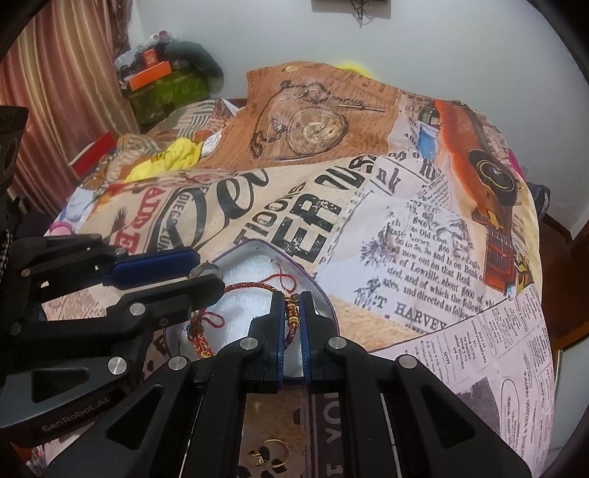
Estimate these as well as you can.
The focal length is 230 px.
Operator: Can you tell me which is farther away, the surface at <438, 343> or the surface at <454, 238>?
A: the surface at <438, 343> B: the surface at <454, 238>
Robot: B
Operator: The surface at <214, 168> from the surface at <154, 248>, distance?
A: 13.8 centimeters B: 29.3 centimeters C: 62.1 centimeters D: 131.8 centimeters
Robot: B
Operator: Is the surface at <417, 353> more in the foreground than the surface at <327, 129>?
A: No B: Yes
Robot: B
Operator: Looking at this photo, what's the depth of the surface at <154, 248>?
A: 45.7 centimeters B: 21.6 centimeters
Robot: B
Operator: Find the distance between the surface at <381, 210> and the camera.
A: 20.0 centimeters B: 12.8 centimeters
Robot: A
